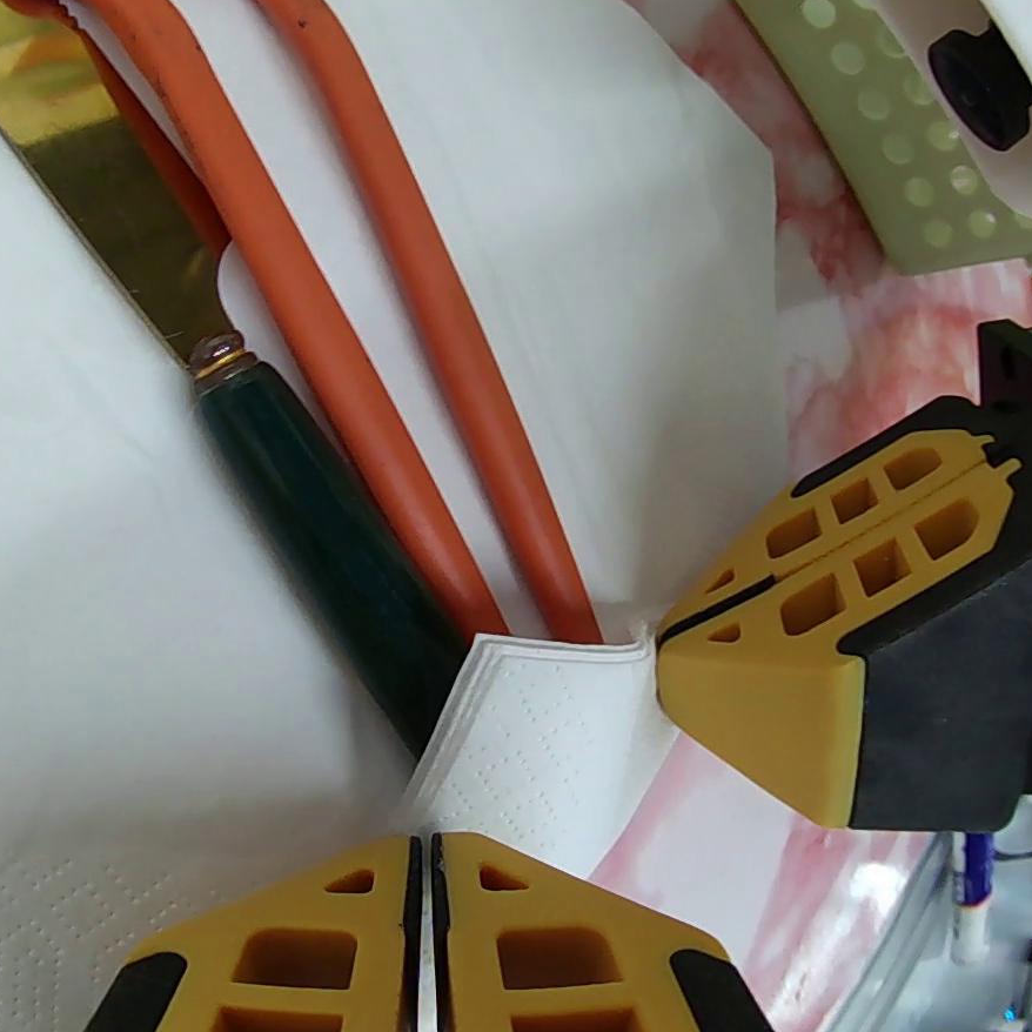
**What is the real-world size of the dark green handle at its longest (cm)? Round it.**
5 cm.

